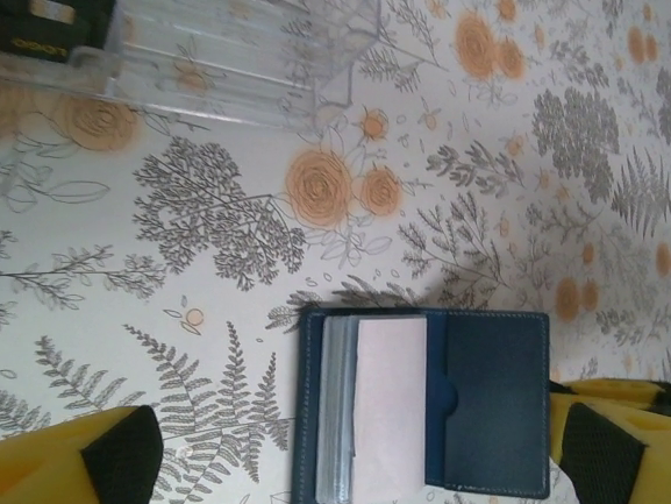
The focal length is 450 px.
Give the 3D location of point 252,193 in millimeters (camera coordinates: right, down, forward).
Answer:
(-39, -28, 219)

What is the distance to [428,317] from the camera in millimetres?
263

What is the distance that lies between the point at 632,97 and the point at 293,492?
1.638ft

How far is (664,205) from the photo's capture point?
509 mm

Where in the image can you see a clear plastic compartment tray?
(209, 49)

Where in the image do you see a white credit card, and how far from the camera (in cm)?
(391, 409), 23.6 cm

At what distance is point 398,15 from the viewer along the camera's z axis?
10.87 inches

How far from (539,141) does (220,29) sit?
0.264 m

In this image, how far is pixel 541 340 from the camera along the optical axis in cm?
25.1

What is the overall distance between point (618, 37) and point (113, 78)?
0.483m

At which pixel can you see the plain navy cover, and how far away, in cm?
(498, 400), 24.9 cm

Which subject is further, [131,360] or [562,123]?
[562,123]

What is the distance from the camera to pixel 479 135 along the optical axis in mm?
317

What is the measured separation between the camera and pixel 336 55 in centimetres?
24.9

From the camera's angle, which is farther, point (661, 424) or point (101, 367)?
point (101, 367)

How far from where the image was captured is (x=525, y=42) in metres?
0.353

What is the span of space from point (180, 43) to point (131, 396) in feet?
0.498

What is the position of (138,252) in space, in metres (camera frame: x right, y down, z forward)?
(-0.081, 0.000, 0.190)

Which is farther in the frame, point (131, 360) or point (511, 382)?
point (511, 382)

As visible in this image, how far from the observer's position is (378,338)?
0.233 m
